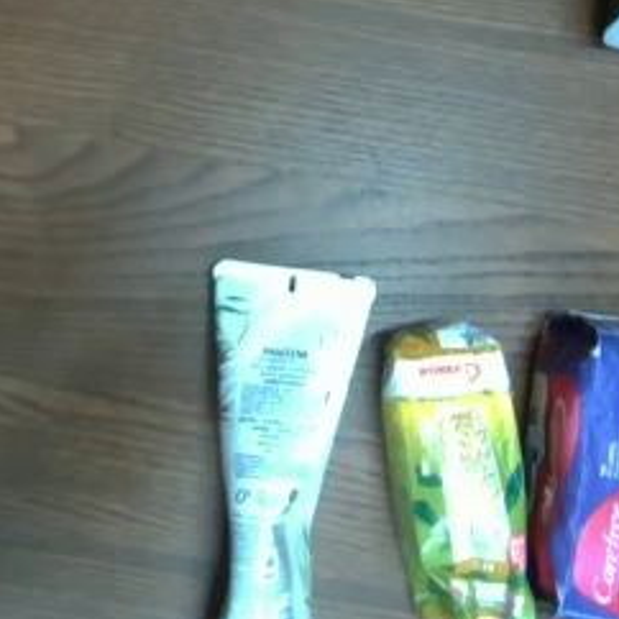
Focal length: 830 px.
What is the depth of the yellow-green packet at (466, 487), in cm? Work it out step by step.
Actual size ≈ 5.5 cm
Opposite edges: (395, 497), (522, 481)
Apparent size = √((522 − 395)² + (497 − 481)²) = 128 px
Distance from the camera = focal length × actual size ÷ apparent size = 830 × 5.5 ÷ 128 = 35.7 cm
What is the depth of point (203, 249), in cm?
41.5
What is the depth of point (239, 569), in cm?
35.9
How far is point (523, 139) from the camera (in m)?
0.42
